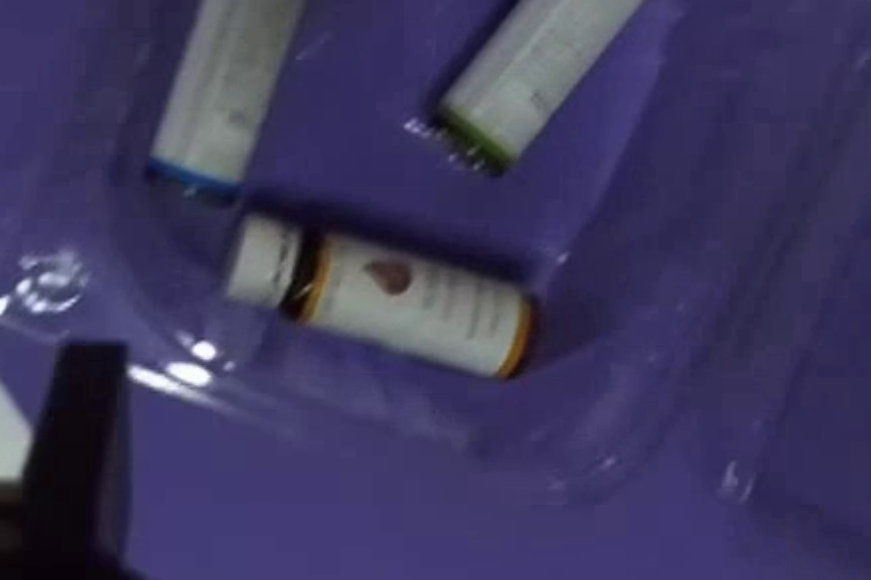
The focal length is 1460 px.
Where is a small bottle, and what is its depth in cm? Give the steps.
Pixel: (347, 287)
Edges: (234, 255), (528, 339)
Size in the image = sqrt((528 - 234)^2 + (339 - 255)^2) = 306 px
Actual size ≈ 7.7 cm
Depth = focal length * actual size / size in the image = 1460 * 7.7 / 306 = 36.7 cm
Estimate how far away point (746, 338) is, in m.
0.398
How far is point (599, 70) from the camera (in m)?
0.381
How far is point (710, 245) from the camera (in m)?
0.392
